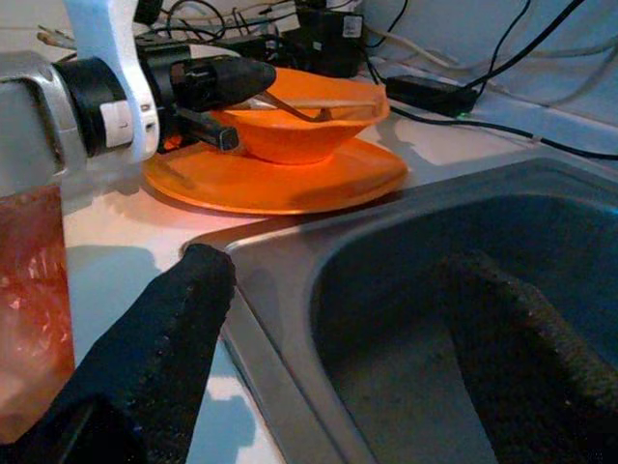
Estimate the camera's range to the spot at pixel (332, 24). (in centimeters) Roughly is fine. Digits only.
67
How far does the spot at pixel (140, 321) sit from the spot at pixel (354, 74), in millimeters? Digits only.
734
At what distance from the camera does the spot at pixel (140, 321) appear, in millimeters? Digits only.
68
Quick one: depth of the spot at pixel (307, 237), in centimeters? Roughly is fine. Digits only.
28
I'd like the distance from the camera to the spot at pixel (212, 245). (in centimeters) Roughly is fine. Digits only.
26
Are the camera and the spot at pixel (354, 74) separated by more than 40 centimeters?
yes
